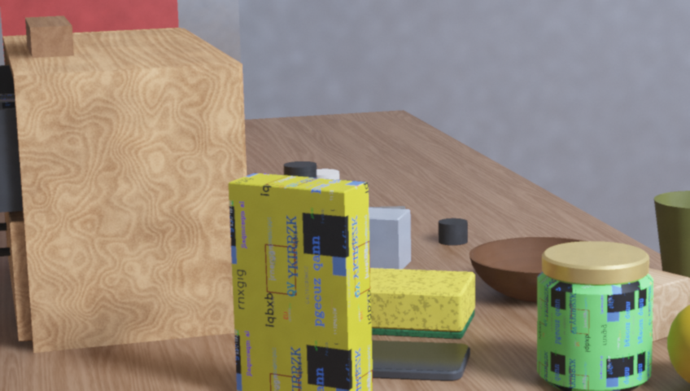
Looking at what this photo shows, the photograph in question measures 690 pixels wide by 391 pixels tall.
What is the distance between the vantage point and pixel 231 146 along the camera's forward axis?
48.88 inches

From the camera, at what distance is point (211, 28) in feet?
14.36

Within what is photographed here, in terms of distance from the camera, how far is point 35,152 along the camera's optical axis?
1.20m

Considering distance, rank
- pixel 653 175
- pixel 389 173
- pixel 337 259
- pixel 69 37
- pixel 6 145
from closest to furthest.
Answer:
pixel 337 259
pixel 6 145
pixel 69 37
pixel 389 173
pixel 653 175

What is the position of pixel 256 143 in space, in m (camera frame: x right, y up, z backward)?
(-0.132, 0.077, -2.198)

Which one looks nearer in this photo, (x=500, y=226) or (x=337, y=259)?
(x=337, y=259)

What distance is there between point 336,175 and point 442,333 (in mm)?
221

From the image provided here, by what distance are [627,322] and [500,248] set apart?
13.31 inches

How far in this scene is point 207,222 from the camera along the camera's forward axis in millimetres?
1250

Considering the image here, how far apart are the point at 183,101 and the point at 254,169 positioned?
782 mm

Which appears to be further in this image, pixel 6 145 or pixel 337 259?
pixel 6 145

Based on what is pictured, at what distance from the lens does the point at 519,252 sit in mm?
1422

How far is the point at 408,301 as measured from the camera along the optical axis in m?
1.24

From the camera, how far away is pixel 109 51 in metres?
1.35

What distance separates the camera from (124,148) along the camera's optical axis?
4.001 feet

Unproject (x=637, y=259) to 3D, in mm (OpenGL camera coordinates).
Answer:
(218, -48, -1095)

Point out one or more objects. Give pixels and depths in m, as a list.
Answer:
- sponge [421,303]: 1.241 m
- block [49,37]: 1.316 m

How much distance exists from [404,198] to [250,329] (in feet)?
2.34
